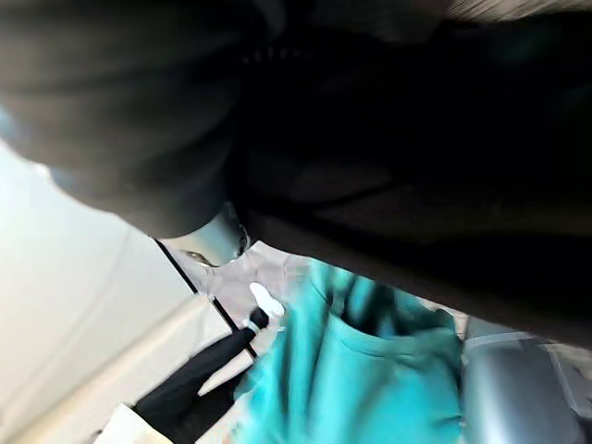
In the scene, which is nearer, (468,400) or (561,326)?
(561,326)

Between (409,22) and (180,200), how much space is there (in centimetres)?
15.4

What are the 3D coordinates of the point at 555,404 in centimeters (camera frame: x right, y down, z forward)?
(15.0, 9.7, 15.3)

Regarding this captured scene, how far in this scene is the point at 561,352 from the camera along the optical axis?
0.159 meters

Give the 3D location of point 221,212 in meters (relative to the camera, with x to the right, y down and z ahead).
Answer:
(-0.025, -0.008, 0.106)

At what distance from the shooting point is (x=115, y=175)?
0.076m

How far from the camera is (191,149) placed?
7.7 centimetres

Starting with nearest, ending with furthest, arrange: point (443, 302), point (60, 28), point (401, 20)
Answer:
point (60, 28), point (443, 302), point (401, 20)

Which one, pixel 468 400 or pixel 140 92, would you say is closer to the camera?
pixel 140 92

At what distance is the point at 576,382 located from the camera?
0.151m

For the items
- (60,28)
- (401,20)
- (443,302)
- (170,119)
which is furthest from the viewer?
(401,20)

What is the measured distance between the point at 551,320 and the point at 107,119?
0.143 m

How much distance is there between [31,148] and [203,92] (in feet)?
0.140

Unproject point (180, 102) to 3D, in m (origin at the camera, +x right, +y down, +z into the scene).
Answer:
(-0.026, -0.031, 0.067)

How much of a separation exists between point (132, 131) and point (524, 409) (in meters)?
0.232

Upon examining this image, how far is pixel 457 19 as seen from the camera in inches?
5.77

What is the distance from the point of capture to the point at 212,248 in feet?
0.379

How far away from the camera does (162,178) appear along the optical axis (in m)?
0.080

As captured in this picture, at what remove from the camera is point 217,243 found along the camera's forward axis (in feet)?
0.378

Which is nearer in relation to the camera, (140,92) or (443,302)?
(140,92)

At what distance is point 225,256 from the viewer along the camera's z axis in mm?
121
